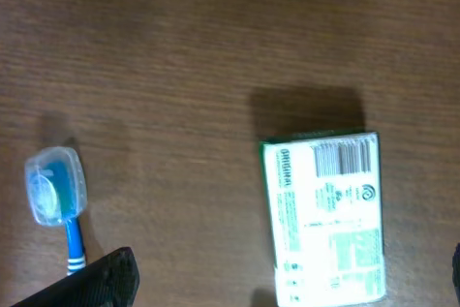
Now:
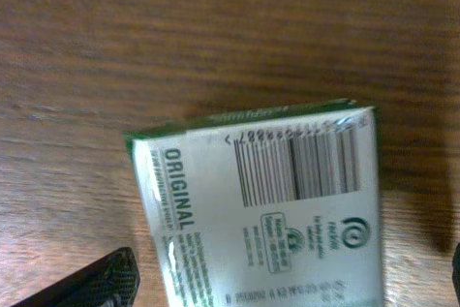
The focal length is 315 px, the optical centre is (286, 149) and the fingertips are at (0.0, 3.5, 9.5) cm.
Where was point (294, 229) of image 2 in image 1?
[339, 190]
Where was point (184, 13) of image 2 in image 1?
[279, 81]
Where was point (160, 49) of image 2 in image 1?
[264, 99]
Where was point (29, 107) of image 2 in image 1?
[190, 126]
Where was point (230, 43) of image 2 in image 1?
[302, 97]
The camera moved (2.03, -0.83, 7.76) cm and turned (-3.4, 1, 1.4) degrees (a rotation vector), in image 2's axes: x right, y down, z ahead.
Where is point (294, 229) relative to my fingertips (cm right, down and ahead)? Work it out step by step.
Match in image 1: (339, 190)
Lens distortion: small
Corrected for the turn = (339, 190) rotated by (3.4, -1, -1.4) degrees = (334, 170)
Parallax in y = 170 - 229 = -59 px
Pixels from centre = 170 - 149 = 21 px
Depth = (focal length * move down - pixels from centre * move ahead) / parallax = (315 * (-0.83) - 21 * 7.76) / (-59) = (-261.45 - 162.96) / (-59) = -424.41 / (-59) = 7.2 cm
Right of the camera = (x - centre x) * depth / focal length = (294 - 286) * 7.2 / 315 = 0.2 cm
Down from the camera = (y - centre y) * depth / focal length = (229 - 149) * 7.2 / 315 = 1.8 cm
Offset = (right, down, depth) - fingertips = (0.2, 1.8, 7.2) - (0.0, 3.5, 9.5) = (0.2, -1.7, -2.3) cm
Between the fingers? no
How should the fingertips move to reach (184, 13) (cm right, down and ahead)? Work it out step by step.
Match in image 1: (279, 81)
Lens distortion: small
Corrected for the turn = (279, 81) rotated by (3.4, -1, -1.4) degrees = (271, 61)
Parallax in x = 271 - 184 = 87 px
Pixels from centre = 271 - 286 = -15 px
Depth = (focal length * move right - pixels from centre * move ahead) / parallax = (315 * 2.03 - (-15) * 7.76) / 87 = (639.45 - (-116.4)) / 87 = 755.85 / 87 = 8.7 cm
Right of the camera = (x - centre x) * depth / focal length = (184 - 286) * 8.7 / 315 = -2.8 cm
Down from the camera = (y - centre y) * depth / focal length = (13 - 149) * 8.7 / 315 = -3.8 cm
Offset = (right, down, depth) - fingertips = (-2.8, -3.8, 8.7) - (0.0, 3.5, 9.5) = (-2.8, -7.3, -0.8) cm
Between the fingers? no
